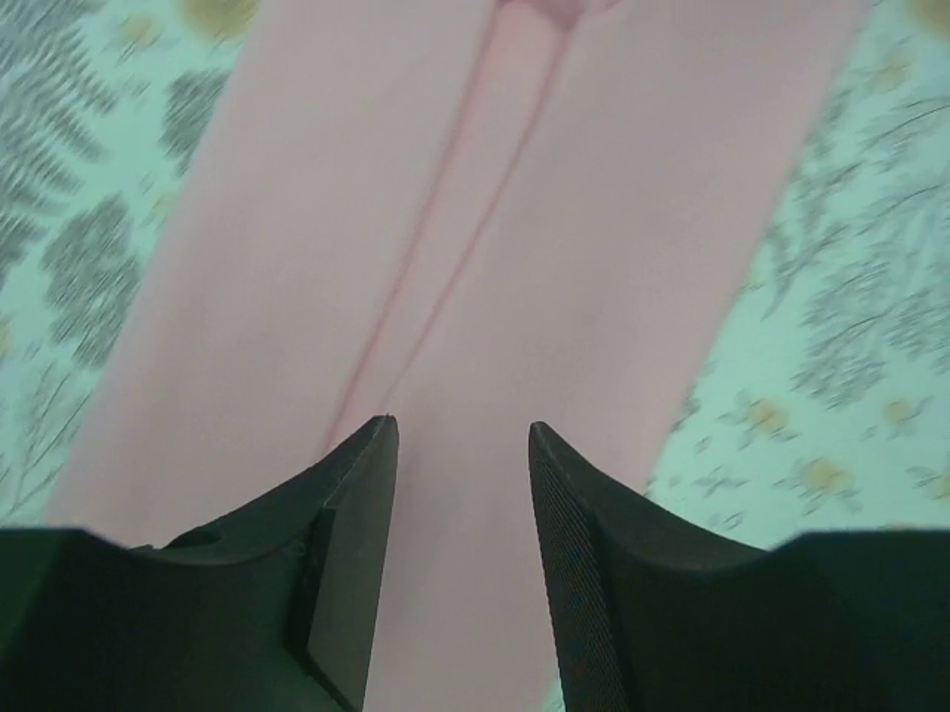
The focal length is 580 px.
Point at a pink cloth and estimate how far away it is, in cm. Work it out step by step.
Location: (499, 267)
Edge pixels: (193, 166), (685, 388)
Size in the image = √((685 − 193)² + (388 − 166)²) = 540 px
Real size ≈ 23.5 cm
Distance from the camera = focal length × real size ÷ size in the image = 580 × 23.5 ÷ 540 = 25.2 cm
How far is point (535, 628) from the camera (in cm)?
25.3
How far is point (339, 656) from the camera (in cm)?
8.5
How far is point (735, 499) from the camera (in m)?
0.25
